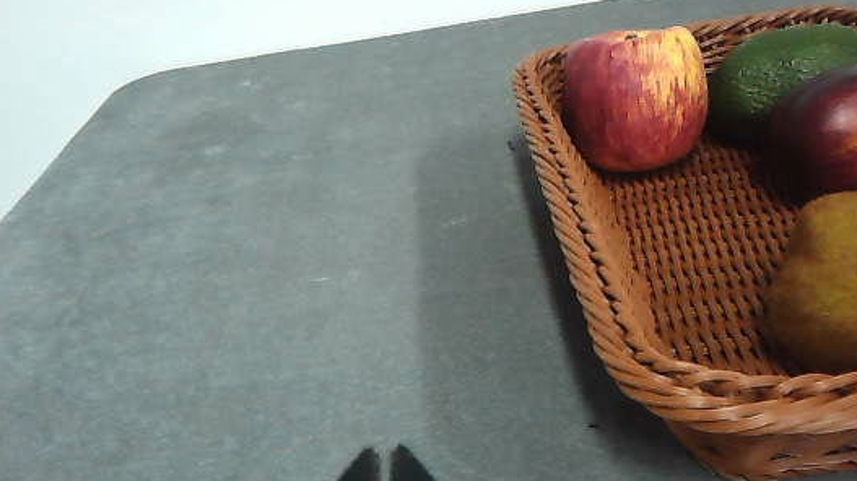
1. Give your best guess for how wide the apple located at (636, 83) is.
About 2.7 inches.
